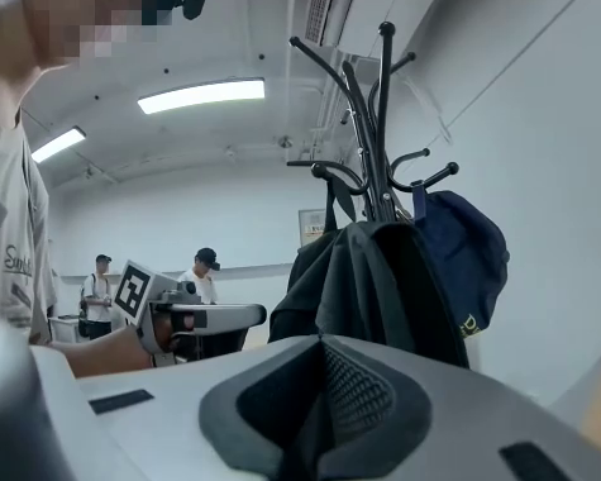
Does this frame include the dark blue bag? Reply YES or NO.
YES
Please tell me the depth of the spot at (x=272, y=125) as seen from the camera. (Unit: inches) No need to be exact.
90 inches
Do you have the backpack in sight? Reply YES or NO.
YES
